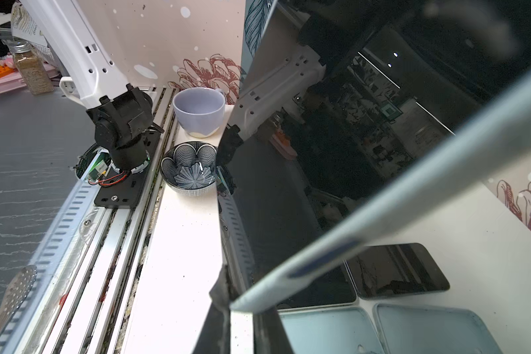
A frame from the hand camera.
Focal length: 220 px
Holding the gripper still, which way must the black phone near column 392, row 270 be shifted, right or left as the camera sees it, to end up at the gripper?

Left.

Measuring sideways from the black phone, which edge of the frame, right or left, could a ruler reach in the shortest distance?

Right.

